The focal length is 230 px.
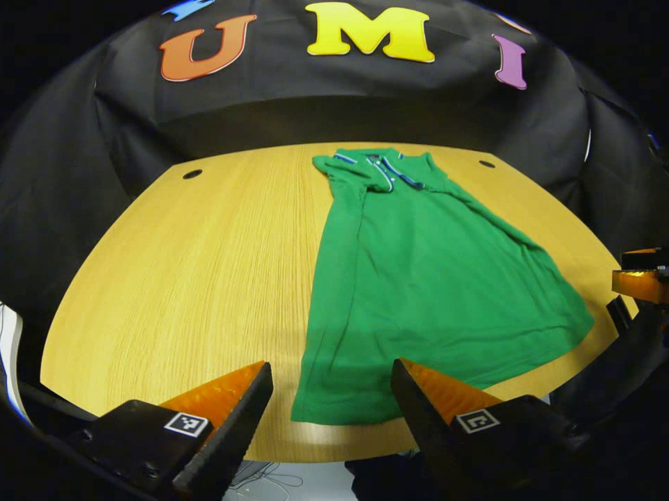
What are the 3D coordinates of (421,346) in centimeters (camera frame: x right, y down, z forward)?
(7.6, 9.5, 16.6)

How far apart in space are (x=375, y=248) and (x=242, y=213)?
202 millimetres

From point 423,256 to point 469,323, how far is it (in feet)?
0.325

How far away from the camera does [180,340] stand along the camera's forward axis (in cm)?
16.5

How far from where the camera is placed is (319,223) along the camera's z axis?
291 mm

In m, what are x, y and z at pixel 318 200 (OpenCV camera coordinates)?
(-0.025, -0.086, 0.331)

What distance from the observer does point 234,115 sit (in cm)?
44.7

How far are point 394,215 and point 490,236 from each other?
0.149 m

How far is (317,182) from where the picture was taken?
0.374 m

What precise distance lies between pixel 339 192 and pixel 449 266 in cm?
19.8

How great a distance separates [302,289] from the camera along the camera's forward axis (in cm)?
21.8

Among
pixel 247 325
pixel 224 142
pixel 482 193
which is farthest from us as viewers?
pixel 224 142

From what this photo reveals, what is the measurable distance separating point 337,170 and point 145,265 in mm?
362

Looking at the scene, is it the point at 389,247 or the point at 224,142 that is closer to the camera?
the point at 389,247

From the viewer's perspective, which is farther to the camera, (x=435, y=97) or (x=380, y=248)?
(x=435, y=97)

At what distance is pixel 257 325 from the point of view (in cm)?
18.7

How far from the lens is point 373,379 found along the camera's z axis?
14.6 cm

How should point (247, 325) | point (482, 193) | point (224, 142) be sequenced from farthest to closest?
point (224, 142), point (482, 193), point (247, 325)

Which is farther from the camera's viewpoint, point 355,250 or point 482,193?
point 482,193

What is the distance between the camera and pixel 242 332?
0.181 m

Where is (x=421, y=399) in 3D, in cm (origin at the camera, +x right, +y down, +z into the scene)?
(4.0, 7.8, 7.5)

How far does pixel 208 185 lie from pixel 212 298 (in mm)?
305

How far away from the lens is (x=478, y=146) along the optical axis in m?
0.553
